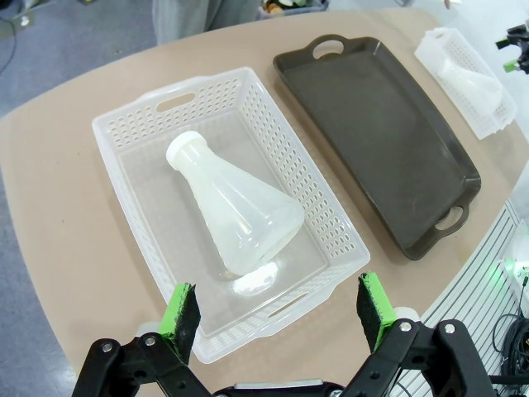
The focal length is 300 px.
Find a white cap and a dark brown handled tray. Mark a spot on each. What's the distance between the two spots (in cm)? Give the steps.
White cap: at (186, 136), depth ~ 33.8 cm
Dark brown handled tray: at (405, 156), depth ~ 47.8 cm
Gap in the image plane ~ 33.7 cm
Depth gap = 47.8 - 33.8 = 14.0 cm
Distance = sqrt(gap in the image plane**2 + depth gap**2) = sqrt(33.7**2 + 14.0**2) = 36.5 cm
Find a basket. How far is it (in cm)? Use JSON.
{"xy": [228, 107], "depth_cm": 41.3}
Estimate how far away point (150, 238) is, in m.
0.335
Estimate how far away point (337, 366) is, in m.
0.345
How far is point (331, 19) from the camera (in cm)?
57.4
